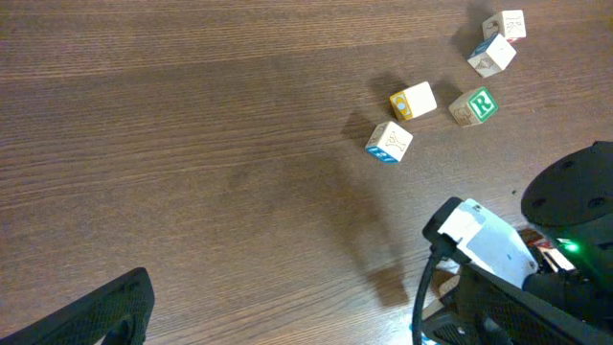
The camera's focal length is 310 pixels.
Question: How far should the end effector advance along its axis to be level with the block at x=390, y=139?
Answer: Roughly 22.2 cm.

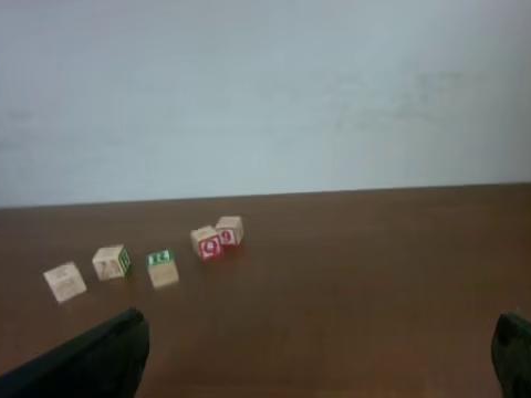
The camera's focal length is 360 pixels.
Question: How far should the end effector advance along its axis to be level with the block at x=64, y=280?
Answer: Roughly 26.1 cm.

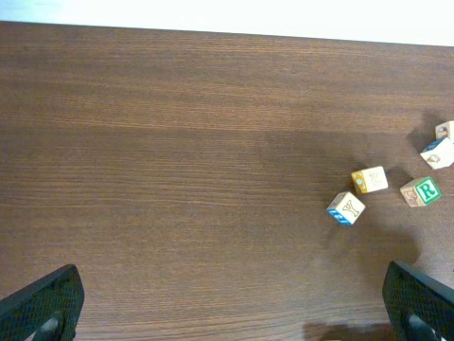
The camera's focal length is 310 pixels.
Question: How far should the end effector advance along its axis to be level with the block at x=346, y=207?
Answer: Roughly 26.4 cm.

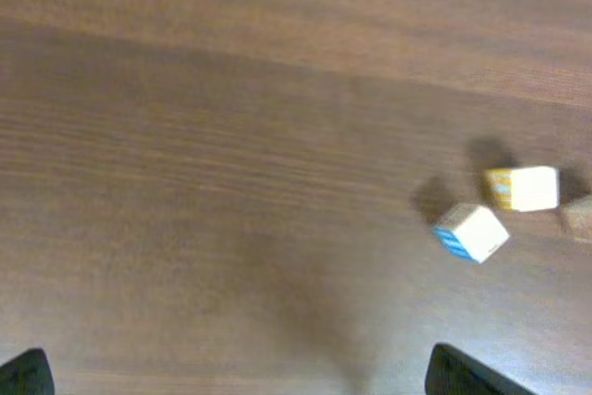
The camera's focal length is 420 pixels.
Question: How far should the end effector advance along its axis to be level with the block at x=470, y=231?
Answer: Roughly 20.2 cm.

